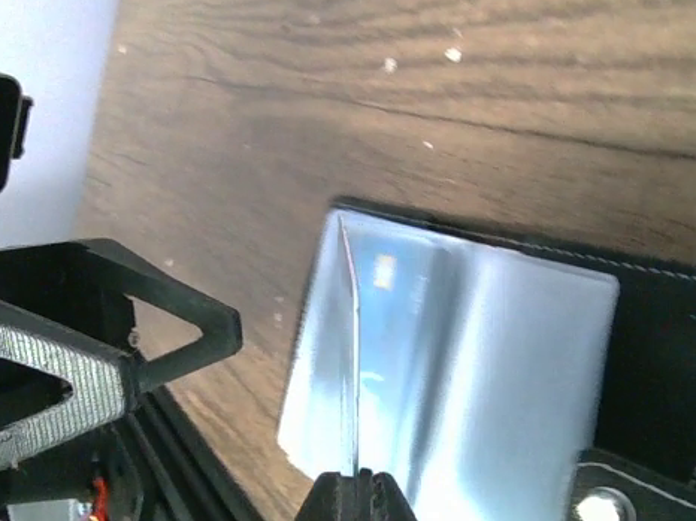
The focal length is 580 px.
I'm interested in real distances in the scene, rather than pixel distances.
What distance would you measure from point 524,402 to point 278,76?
0.217 m

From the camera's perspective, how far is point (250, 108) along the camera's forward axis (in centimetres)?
31.3

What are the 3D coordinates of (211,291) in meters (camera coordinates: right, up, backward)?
(-0.075, -0.018, -0.320)

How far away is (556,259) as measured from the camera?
14.8 centimetres

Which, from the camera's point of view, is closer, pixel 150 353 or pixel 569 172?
pixel 569 172

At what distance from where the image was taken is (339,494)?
0.082 m

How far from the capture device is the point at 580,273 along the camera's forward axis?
0.123 metres

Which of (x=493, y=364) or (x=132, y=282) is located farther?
(x=132, y=282)

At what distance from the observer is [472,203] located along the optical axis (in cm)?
18.2

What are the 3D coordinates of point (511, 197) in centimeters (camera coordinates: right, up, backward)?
(4.7, 1.8, -17.1)

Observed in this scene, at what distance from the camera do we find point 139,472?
0.345m

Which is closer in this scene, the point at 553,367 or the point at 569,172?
the point at 553,367

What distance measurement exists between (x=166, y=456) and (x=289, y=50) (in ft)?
0.780

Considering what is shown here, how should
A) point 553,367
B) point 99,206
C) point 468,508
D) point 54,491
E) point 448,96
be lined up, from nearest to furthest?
point 553,367, point 468,508, point 448,96, point 54,491, point 99,206

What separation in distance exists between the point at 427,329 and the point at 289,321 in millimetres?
96

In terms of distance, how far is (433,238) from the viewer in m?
0.176

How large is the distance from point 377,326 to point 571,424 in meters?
0.083

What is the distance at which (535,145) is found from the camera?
0.167 m

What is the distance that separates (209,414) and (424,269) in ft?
0.581

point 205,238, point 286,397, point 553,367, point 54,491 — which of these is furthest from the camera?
point 54,491

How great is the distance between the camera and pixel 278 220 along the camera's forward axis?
0.900ft

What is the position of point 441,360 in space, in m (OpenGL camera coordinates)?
(0.027, -0.029, -0.168)

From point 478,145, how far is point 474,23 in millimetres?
42
